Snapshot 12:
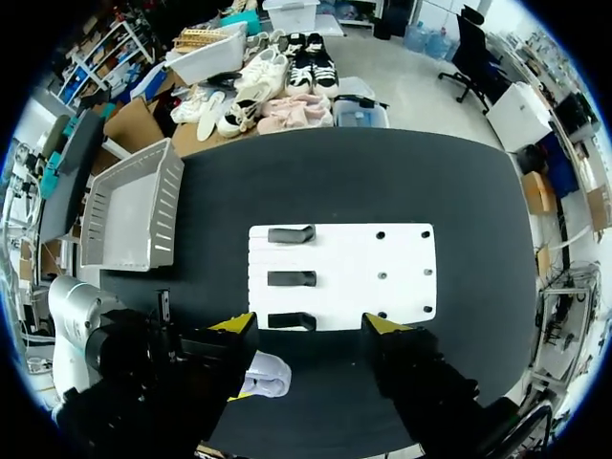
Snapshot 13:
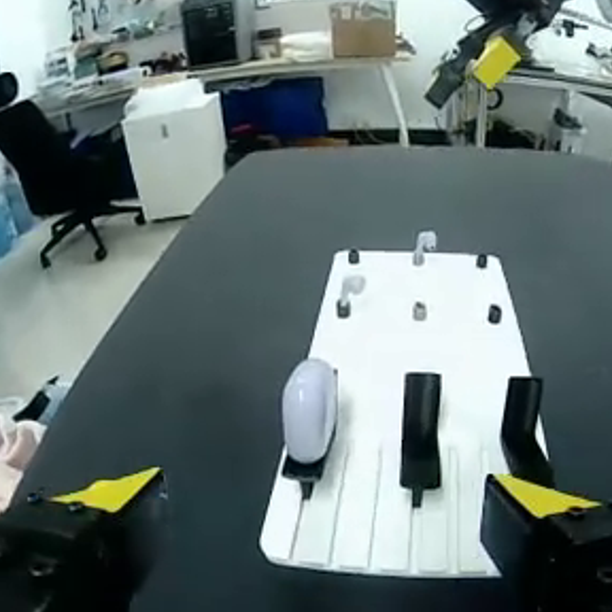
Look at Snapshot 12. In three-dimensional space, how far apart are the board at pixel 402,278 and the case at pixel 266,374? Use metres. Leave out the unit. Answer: 0.241
